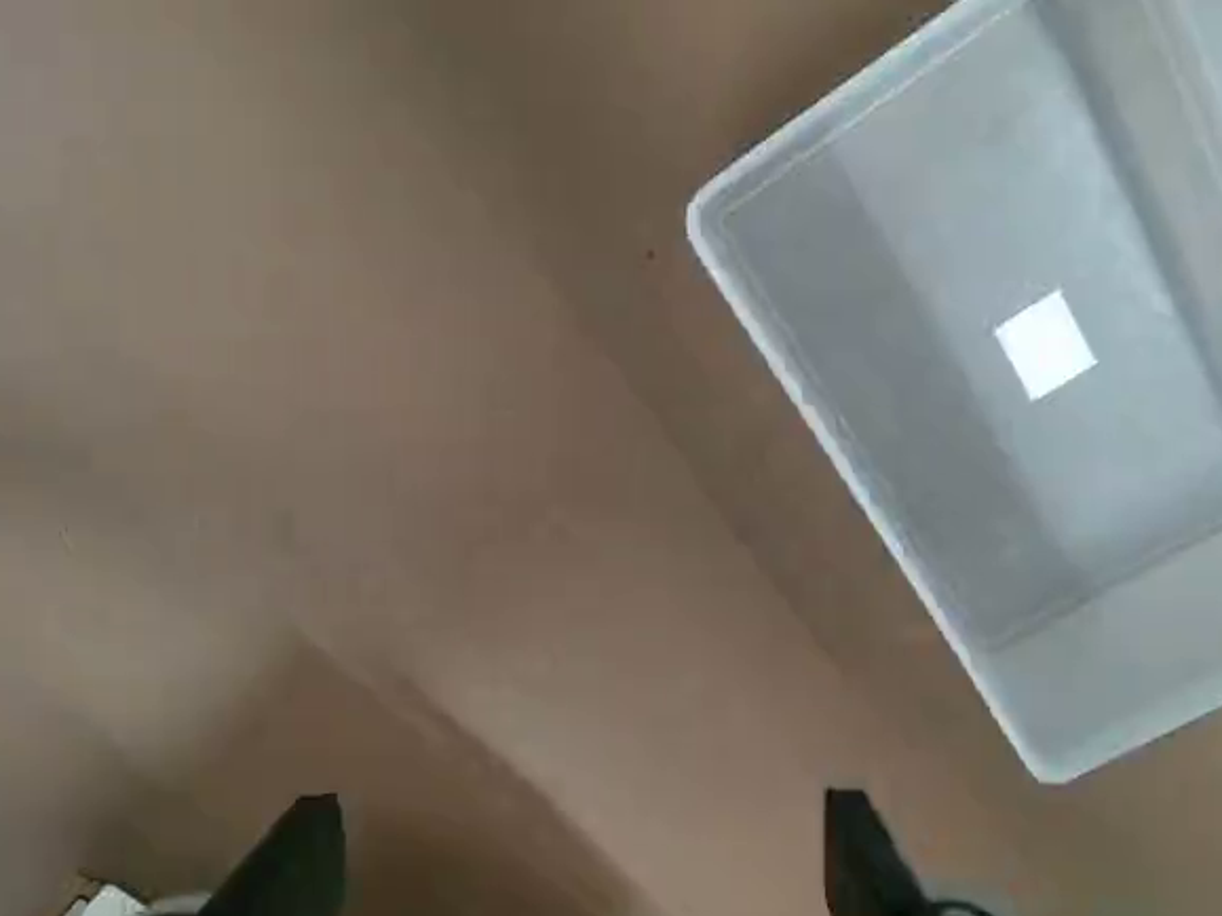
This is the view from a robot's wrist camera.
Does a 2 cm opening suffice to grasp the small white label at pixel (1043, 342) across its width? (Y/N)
N
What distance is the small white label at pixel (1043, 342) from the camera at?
About 0.410 m.
